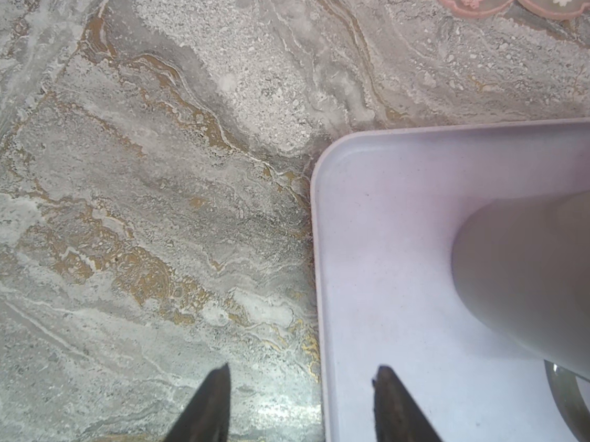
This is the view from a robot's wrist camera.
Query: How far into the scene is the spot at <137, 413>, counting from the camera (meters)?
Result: approx. 0.224 m
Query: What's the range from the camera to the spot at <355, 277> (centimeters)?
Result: approx. 22.2 cm
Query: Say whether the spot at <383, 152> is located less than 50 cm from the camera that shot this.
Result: yes
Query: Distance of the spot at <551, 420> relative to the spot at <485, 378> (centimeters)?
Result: approx. 4.5 cm
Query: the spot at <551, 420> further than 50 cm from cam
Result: no
